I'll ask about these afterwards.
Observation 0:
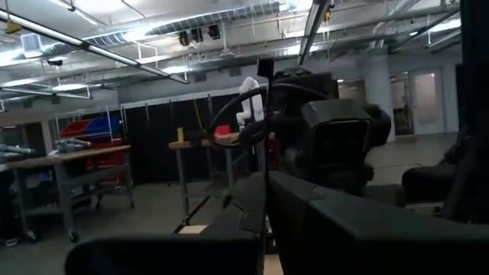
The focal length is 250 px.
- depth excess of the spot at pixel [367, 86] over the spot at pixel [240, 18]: 1.18 metres.
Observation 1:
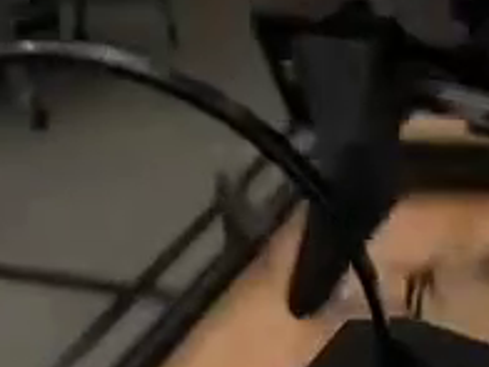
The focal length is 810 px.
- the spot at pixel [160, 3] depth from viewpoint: 4.45 metres.
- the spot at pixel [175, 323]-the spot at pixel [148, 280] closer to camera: The spot at pixel [175, 323].
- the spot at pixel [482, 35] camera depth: 0.23 metres.
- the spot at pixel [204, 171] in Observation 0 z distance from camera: 4.06 metres.
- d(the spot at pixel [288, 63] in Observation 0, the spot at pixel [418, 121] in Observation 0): 2.91 metres.
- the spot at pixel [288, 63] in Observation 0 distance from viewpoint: 5.24 metres.
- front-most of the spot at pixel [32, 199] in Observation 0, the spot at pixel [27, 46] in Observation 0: The spot at pixel [32, 199] in Observation 0.
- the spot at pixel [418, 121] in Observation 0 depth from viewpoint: 4.96 metres.
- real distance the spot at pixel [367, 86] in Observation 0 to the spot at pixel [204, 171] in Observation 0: 3.71 metres.
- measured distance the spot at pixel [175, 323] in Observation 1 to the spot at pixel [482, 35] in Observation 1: 0.40 metres.
